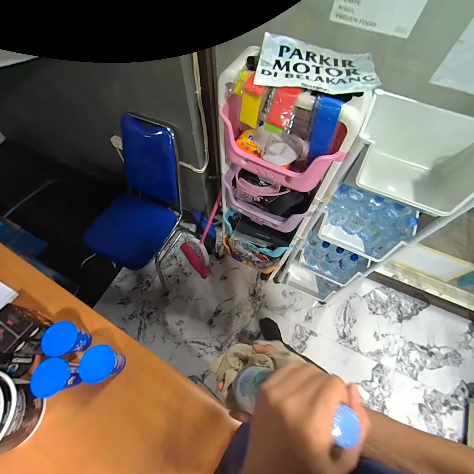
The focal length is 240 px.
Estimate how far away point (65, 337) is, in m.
0.68
